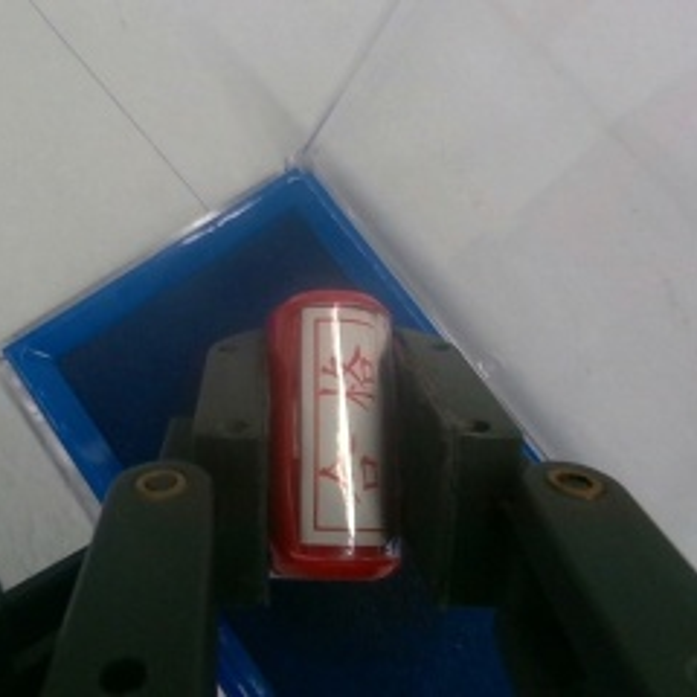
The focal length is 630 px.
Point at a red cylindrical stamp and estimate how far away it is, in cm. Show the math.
Position in the image: (329, 326)
Endpoints: (330, 291), (334, 579)
Span in pixels = √((334 - 330)² + (579 - 291)²) = 288 px
Physical span ≈ 4.1 cm
Depth = focal length × physical span / span in pixels = 630 × 4.1 / 288 = 9.0 cm
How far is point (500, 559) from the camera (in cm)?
7.4
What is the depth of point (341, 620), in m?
0.129
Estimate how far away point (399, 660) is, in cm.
12.8
